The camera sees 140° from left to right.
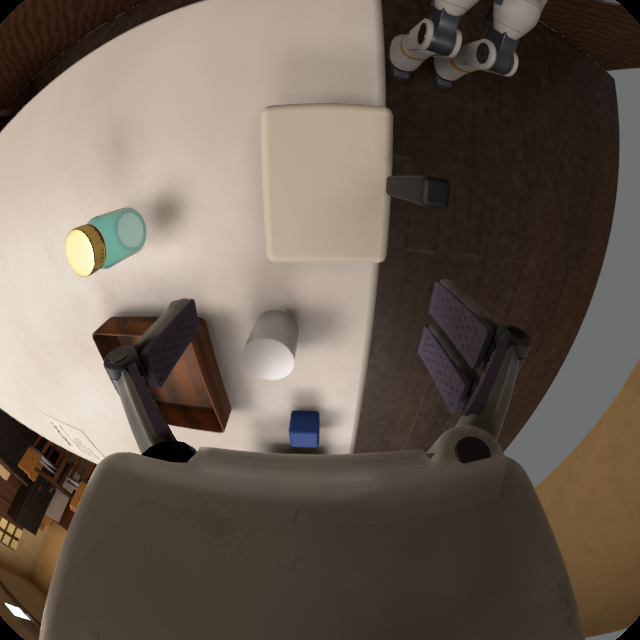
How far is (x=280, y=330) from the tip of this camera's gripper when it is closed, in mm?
147

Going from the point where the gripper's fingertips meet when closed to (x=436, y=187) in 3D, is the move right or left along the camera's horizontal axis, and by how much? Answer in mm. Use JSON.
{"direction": "right", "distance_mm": 54}

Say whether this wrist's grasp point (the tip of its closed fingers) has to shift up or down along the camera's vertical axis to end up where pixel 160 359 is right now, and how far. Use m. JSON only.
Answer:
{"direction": "down", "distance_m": 0.018}

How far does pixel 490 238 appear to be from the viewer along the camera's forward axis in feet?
3.10

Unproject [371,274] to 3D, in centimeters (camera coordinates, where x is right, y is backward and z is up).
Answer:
(5.7, -28.2, 5.0)

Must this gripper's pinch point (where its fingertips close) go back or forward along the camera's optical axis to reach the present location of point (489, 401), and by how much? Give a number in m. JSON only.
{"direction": "back", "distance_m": 0.079}

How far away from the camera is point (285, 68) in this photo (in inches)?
6.68

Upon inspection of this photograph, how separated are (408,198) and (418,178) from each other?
0.055 feet

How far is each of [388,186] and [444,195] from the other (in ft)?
0.22

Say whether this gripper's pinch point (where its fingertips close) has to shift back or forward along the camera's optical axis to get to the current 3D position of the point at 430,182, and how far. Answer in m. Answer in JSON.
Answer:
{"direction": "back", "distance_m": 0.036}

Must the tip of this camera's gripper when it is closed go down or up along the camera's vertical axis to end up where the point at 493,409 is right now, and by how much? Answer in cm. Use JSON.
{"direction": "down", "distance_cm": 2.3}

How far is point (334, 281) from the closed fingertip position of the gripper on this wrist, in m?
0.16

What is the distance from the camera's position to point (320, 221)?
190 millimetres

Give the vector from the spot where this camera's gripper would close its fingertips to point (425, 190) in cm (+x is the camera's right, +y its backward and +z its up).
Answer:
(4.9, 3.4, 5.3)

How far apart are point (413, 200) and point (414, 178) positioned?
11 mm

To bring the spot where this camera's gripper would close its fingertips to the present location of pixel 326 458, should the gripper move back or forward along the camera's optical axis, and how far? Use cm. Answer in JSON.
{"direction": "back", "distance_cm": 8.8}

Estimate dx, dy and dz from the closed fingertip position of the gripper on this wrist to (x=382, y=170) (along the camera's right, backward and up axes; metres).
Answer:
(0.050, -0.038, 0.108)

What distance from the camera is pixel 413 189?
0.353ft

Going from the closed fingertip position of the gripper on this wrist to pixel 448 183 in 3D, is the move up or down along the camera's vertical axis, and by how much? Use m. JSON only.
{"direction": "up", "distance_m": 0.057}

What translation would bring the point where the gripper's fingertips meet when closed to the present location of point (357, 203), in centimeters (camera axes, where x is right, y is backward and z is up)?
(3.2, -5.1, 8.5)
